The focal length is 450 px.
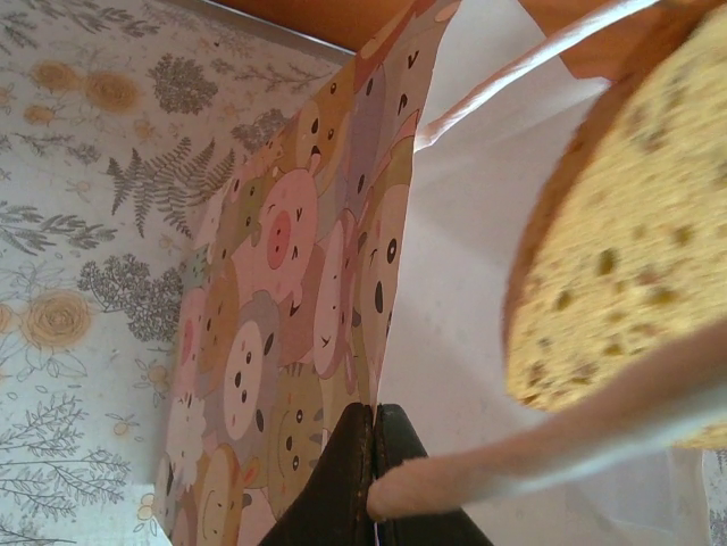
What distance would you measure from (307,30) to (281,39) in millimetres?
44

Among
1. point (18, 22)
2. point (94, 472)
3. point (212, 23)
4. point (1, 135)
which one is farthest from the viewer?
point (212, 23)

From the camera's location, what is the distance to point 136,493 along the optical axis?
30.0cm

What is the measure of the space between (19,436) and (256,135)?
0.29 metres

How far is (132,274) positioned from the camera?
0.34 metres

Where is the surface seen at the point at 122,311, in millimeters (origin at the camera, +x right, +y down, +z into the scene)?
(-180, 29, 327)

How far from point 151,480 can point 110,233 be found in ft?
0.60

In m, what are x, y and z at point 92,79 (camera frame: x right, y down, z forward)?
(-0.227, -0.161, 0.366)

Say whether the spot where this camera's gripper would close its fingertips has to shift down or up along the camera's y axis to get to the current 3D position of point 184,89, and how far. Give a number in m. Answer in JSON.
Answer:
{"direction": "up", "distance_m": 0.198}

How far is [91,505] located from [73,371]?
8.9cm

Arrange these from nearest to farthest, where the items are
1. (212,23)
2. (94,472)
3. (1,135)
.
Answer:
(94,472), (1,135), (212,23)

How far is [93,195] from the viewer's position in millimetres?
342

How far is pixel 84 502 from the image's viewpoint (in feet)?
0.94

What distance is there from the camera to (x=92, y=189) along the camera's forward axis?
0.34 metres

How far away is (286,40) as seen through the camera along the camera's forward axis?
470mm

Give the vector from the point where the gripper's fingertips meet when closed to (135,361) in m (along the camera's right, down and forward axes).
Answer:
(-0.169, 0.032, 0.226)

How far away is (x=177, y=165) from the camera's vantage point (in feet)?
1.24

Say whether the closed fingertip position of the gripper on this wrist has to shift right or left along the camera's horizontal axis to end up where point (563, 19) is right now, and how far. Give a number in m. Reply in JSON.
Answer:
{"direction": "right", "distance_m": 0.223}

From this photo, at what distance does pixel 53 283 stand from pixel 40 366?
2.29 inches

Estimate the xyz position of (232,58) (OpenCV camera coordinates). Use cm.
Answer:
(-12.9, -20.8, 43.0)

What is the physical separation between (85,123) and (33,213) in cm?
8.6

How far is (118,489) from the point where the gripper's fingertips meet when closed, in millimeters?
285

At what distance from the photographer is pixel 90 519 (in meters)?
0.28

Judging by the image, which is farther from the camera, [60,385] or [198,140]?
[198,140]

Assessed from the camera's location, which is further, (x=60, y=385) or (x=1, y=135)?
(x=1, y=135)

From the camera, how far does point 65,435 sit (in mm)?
292

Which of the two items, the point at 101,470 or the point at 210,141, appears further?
the point at 210,141
